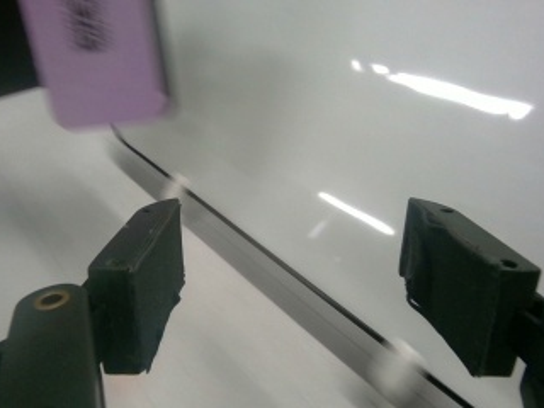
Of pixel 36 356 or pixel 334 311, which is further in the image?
pixel 334 311

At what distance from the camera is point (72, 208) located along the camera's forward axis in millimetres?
276

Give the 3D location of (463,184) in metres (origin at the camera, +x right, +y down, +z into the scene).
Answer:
(0.079, -0.008, 0.155)

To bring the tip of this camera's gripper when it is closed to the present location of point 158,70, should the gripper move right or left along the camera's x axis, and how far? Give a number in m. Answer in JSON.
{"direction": "left", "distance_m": 0.051}

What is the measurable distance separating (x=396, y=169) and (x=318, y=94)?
0.062 m

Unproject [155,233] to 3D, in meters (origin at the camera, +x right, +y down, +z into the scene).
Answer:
(-0.026, 0.007, 0.081)

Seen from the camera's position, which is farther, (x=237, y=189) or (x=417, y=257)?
(x=237, y=189)

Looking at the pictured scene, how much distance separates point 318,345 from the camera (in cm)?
19.1

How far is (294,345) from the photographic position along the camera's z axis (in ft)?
0.628

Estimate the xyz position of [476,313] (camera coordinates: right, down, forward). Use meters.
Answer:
(0.040, 0.022, 0.074)

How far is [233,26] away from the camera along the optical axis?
244 mm

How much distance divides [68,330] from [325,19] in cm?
20.2

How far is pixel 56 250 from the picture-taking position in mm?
243

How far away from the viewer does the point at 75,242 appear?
0.814ft

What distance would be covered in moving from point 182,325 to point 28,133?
288 millimetres

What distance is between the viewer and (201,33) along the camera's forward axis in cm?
26.1

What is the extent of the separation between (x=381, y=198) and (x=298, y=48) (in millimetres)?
102

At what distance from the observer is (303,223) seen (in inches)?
7.58

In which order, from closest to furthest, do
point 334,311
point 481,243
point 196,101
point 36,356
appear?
point 36,356 < point 481,243 < point 334,311 < point 196,101

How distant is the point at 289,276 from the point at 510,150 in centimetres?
13.1

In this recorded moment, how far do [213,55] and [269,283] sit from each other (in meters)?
0.157

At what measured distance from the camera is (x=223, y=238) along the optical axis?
0.249 meters

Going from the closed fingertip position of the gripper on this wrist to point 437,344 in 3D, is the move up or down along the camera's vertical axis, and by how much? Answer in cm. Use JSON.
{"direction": "down", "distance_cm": 5.0}

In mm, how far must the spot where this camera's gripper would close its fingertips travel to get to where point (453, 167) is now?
87

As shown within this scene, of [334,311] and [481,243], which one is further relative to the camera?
[334,311]

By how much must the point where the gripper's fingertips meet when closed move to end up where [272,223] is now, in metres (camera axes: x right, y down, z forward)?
(-0.005, 0.004, 0.091)

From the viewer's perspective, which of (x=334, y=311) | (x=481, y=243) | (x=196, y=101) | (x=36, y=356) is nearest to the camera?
(x=36, y=356)
